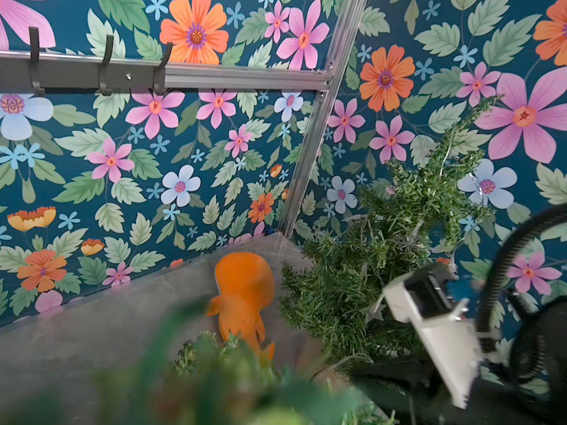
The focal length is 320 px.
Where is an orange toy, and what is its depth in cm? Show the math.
Position in the image: (245, 280)
Endpoints: (209, 305), (267, 306)
Span in pixels = √((267 − 209)² + (306 − 305)²) = 58 px
Real span ≈ 11.1 cm
Distance from the camera = focal length × real span / span in pixels = 320 × 11.1 / 58 = 61.2 cm
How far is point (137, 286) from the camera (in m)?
0.650
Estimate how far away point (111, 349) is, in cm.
53.4
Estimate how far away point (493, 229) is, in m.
0.564
